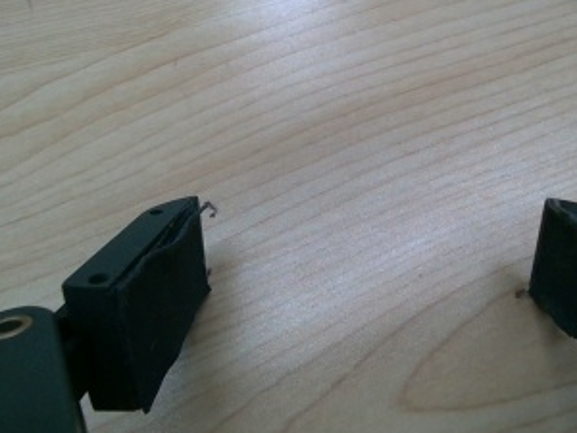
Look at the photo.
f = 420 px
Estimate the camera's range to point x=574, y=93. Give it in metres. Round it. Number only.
0.12

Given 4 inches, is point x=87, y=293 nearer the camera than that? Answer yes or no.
Yes

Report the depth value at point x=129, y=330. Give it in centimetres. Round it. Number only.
7

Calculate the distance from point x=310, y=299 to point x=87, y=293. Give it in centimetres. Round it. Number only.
5

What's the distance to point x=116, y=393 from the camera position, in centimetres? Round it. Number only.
7

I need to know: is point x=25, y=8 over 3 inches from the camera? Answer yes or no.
Yes

